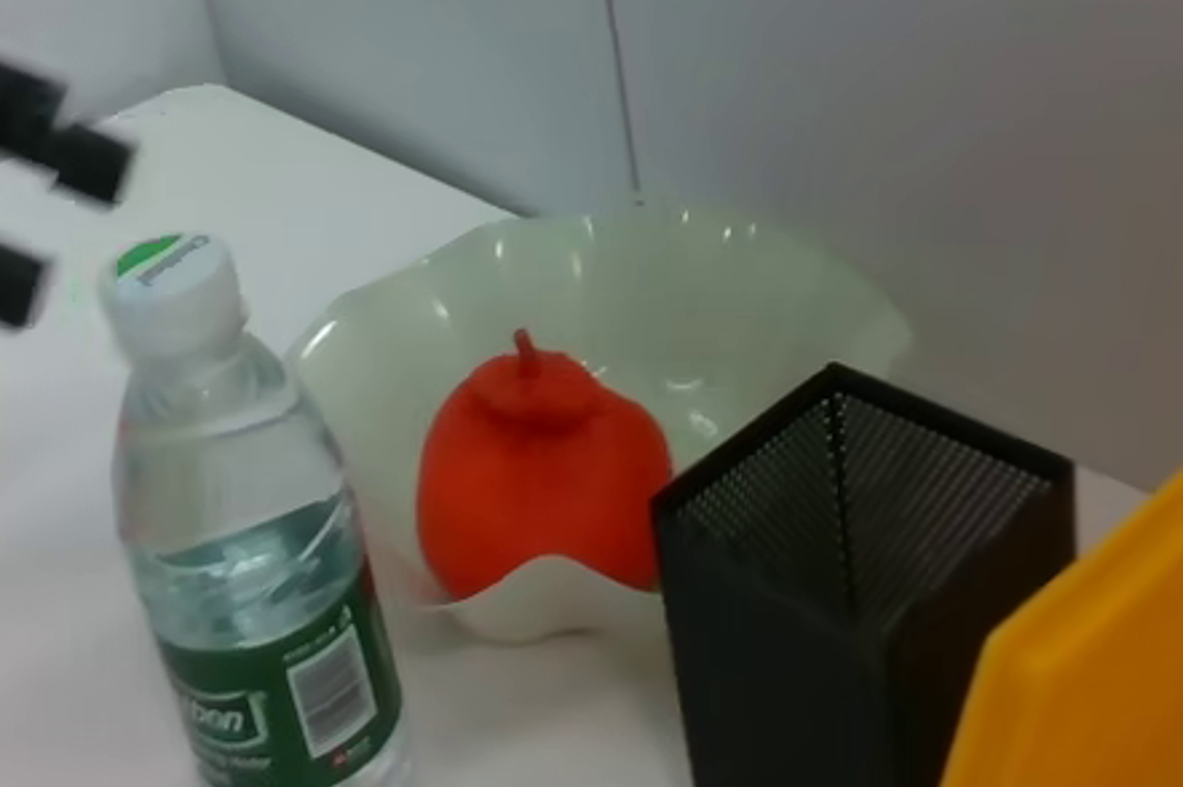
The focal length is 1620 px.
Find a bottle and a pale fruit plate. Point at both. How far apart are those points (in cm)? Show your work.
Bottle: pixel (239, 526), depth ≈ 40.4 cm
Pale fruit plate: pixel (702, 311), depth ≈ 60.3 cm
Offset across the image ≈ 14.2 cm
Depth offset = 60.3 − 40.4 = 19.9 cm
Total distance = √(offset across the image² + depth offset²) = √(14.2² + 19.9²) = 24.4 cm
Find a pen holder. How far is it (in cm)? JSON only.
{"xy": [844, 552], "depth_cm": 44.8}
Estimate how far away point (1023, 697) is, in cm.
31.8
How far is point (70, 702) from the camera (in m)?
0.522
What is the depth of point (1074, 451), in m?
0.542
